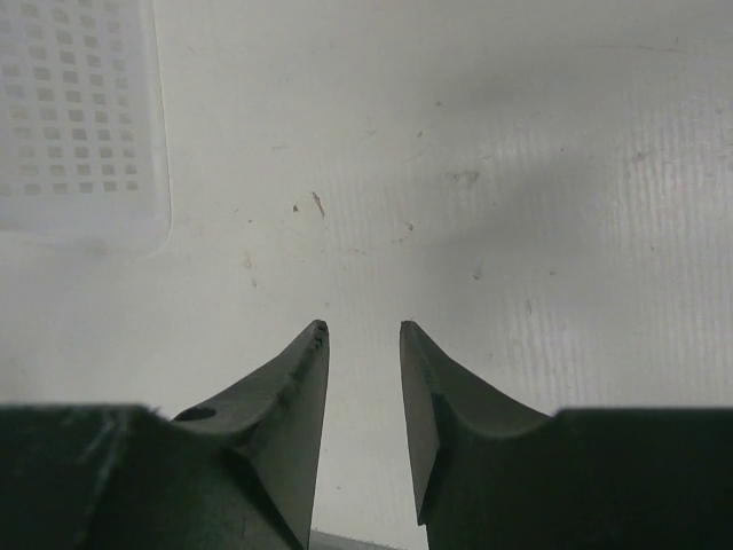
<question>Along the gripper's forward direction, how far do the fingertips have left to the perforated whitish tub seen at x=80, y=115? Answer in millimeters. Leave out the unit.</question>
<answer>213</answer>
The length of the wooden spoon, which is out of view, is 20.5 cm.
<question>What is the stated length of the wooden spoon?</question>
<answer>20.5 cm.</answer>
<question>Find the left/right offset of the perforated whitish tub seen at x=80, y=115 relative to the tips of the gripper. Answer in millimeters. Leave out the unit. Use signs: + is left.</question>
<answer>208</answer>
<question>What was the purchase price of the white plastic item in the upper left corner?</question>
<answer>The price of that item cannot be determined from the photo.</answer>
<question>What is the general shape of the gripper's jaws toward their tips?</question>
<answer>The jaws taper toward narrow tips.</answer>
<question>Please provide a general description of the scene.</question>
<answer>Two dark gripper jaws extend from the bottom of the view over a pale, scuffed surface marked with small specks and scratches. Part of a white plastic item with a grid of holes is visible in the upper left corner. The rest of the surface is largely empty.</answer>
